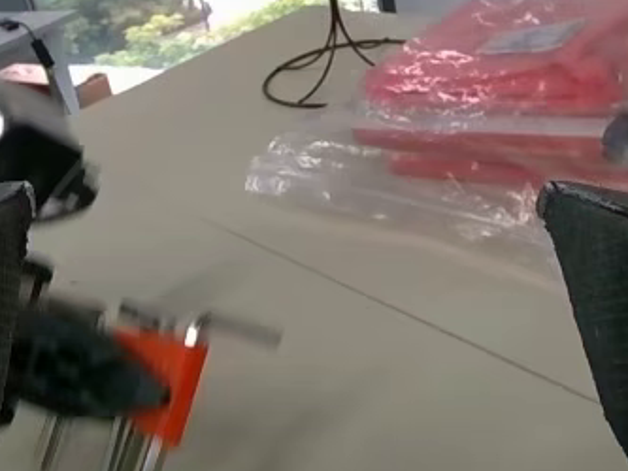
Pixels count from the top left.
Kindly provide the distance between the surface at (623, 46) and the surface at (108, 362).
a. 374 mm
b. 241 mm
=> a
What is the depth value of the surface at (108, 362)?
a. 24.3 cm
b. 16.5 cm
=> a
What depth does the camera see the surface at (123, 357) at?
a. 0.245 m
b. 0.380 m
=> a
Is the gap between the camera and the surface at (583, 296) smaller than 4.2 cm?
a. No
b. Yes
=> a
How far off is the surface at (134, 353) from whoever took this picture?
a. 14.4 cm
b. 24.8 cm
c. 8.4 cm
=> b
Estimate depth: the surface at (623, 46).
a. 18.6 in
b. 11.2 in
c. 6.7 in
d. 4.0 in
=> a
